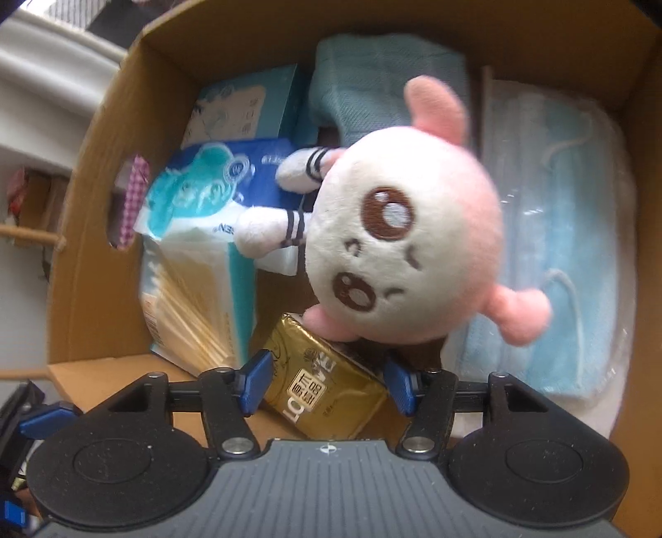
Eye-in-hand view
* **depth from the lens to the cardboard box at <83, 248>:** 178 millimetres.
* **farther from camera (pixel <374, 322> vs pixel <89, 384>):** Pixel <89, 384>.
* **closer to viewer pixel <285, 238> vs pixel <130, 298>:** Pixel <285, 238>.
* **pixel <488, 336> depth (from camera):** 151 millimetres.
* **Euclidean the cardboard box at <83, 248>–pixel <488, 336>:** 279 millimetres.
